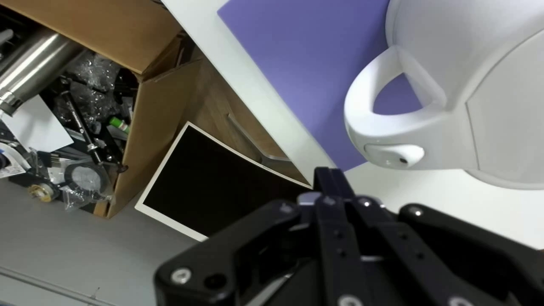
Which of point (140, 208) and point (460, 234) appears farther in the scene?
point (140, 208)

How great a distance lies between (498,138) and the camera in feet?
0.560

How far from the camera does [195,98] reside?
1219 millimetres

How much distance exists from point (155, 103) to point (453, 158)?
2.391 feet

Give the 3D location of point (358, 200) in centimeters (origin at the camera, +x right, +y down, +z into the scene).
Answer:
(3.5, 1.9, 12.9)

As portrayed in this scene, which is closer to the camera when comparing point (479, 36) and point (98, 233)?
point (479, 36)

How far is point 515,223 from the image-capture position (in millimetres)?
452

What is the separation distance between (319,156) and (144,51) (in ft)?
1.608

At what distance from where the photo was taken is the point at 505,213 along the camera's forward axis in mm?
443

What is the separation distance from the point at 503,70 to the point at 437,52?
51mm

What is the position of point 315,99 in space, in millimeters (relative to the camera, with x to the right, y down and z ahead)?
(50, -66, 369)

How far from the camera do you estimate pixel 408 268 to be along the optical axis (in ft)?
0.273

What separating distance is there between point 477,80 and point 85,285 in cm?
97.3

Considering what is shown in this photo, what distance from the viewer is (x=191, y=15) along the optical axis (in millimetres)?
326

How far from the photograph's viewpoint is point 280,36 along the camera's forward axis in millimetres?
330

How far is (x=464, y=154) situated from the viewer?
183 mm

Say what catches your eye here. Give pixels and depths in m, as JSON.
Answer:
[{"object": "kettle", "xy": [463, 46], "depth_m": 0.168}, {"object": "cardboard box", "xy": [148, 98], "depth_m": 0.731}, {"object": "white button-like lever", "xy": [394, 155], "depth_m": 0.194}]

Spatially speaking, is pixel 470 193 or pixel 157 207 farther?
pixel 157 207
